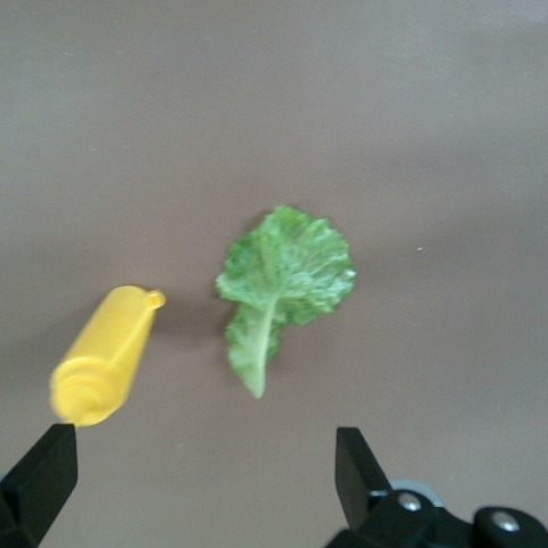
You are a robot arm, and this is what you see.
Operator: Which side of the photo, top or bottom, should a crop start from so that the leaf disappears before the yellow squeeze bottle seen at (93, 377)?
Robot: top
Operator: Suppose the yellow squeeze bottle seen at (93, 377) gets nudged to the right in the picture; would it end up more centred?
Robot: yes
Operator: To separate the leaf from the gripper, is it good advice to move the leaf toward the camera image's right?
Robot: yes
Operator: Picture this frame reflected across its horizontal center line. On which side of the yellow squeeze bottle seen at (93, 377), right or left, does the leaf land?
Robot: right
